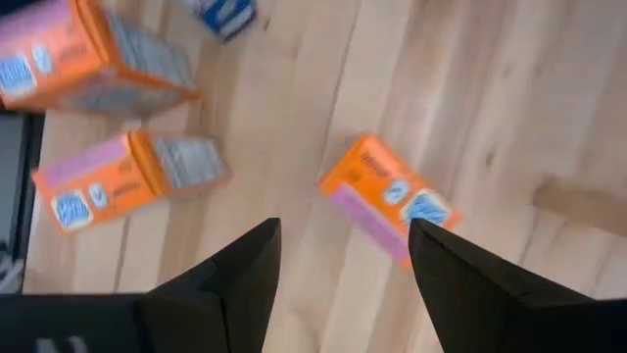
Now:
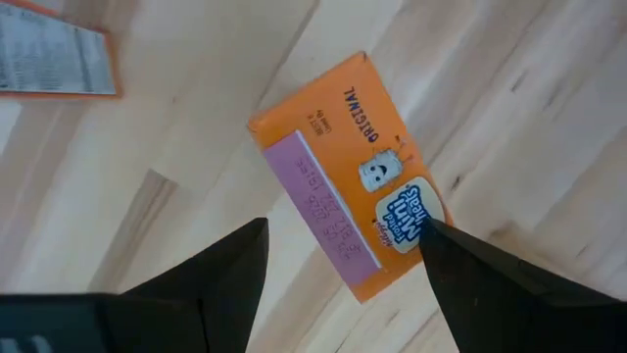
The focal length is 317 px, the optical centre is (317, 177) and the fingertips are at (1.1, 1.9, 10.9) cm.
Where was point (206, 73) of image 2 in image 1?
[283, 144]
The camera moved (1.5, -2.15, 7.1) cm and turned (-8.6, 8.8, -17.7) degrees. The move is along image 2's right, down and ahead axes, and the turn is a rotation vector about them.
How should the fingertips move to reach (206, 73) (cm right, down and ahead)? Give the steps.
In image 1: (283, 144)
Lens distortion: small
With the camera's turn undone = (283, 144) rotated by (8.6, -8.8, 17.7) degrees = (252, 77)
Disparity in x = 252 − 206 = 46 px
Pixels from centre = 252 − 317 = -65 px
Depth = (focal length × move right − pixels from centre × move ahead) / disparity = (317 × 1.5 − (-65) × 7.1) / 46 = (475.5 − (-461.5)) / 46 = 937 / 46 = 20.4 cm
Right of the camera = (x − centre x) × depth / focal length = (206 − 317) × 20.4 / 317 = -7.1 cm
Down from the camera = (y − centre y) × depth / focal length = (73 − 177) × 20.4 / 317 = -6.7 cm
Offset = (right, down, depth) − fingertips = (-7.1, -6.7, 20.4) − (1.1, 1.9, 10.9) = (-8.2, -8.6, 9.5) cm
Between the fingers? no
